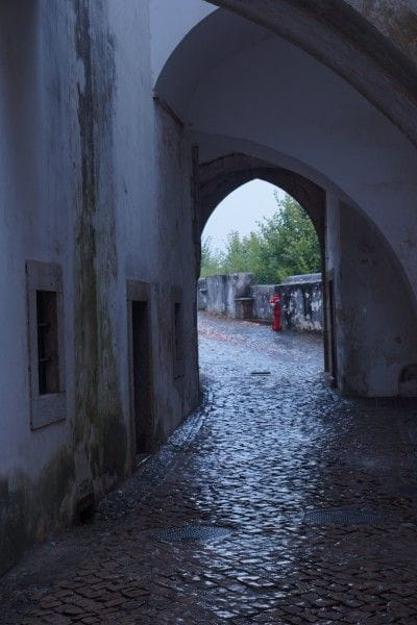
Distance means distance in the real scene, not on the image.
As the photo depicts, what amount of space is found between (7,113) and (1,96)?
158 millimetres

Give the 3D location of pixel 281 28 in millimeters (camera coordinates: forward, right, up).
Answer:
(7184, 508, 1962)

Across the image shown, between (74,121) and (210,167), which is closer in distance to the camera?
(74,121)

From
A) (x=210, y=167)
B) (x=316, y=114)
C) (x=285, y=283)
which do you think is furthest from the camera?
(x=285, y=283)

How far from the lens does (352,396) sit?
15352 millimetres

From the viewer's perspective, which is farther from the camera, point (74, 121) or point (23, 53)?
point (74, 121)

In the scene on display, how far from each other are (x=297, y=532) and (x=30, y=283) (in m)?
2.36

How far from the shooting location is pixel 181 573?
5.78 meters

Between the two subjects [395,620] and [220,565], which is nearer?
[395,620]

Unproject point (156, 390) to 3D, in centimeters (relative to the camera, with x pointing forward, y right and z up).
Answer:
(1153, -57, -86)

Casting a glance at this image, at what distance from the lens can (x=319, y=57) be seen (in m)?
7.60

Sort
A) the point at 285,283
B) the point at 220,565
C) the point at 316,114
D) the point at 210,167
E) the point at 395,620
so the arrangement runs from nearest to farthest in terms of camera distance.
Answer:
the point at 395,620
the point at 220,565
the point at 316,114
the point at 210,167
the point at 285,283

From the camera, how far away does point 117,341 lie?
9531 millimetres

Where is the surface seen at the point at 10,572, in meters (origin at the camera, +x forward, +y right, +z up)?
(5.92, -1.12, -1.48)

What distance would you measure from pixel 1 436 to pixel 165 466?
419 cm

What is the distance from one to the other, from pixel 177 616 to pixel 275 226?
38.1 meters

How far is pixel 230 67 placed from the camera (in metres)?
13.4

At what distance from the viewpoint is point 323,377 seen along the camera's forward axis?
1825cm

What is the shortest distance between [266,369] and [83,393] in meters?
12.2

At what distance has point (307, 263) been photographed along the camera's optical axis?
132ft

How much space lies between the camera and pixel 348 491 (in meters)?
8.23

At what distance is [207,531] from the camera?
6.92 metres

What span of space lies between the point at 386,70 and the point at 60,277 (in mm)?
2722
